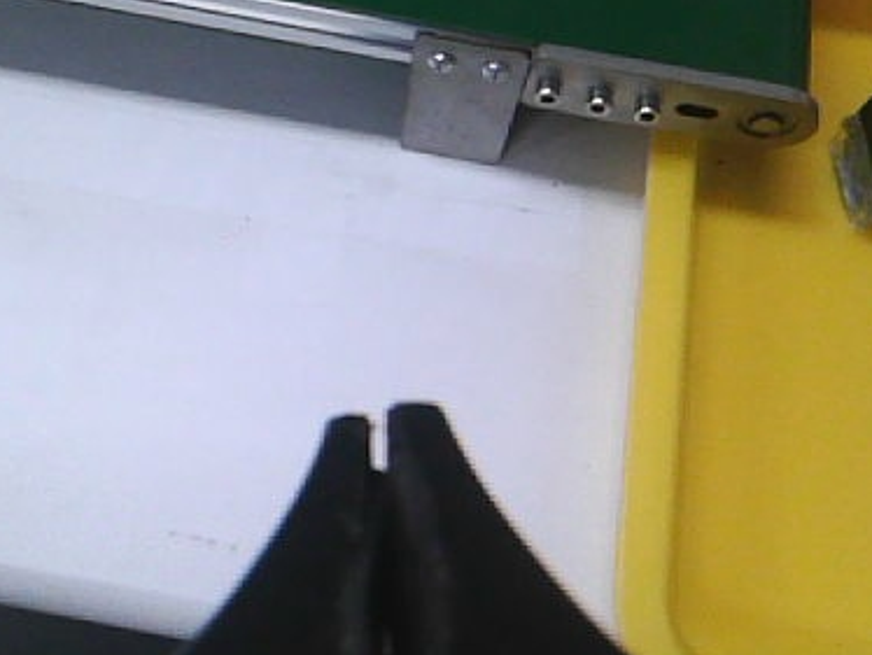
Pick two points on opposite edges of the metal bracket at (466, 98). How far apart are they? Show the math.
Physical span ≈ 3.3 cm
Opposite edges: (409, 89), (517, 107)
Apparent span = √((517 − 409)² + (107 − 89)²) = 109 px
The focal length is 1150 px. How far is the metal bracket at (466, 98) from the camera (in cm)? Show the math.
Distance = focal length × physical span ÷ apparent span = 1150 × 3.3 ÷ 109 = 34.8 cm
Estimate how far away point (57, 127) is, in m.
0.379
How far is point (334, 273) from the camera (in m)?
0.362
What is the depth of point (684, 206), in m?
0.342
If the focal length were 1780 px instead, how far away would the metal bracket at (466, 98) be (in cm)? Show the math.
Distance = focal length × physical span ÷ apparent span = 1780 × 3.3 ÷ 109 = 53.9 cm
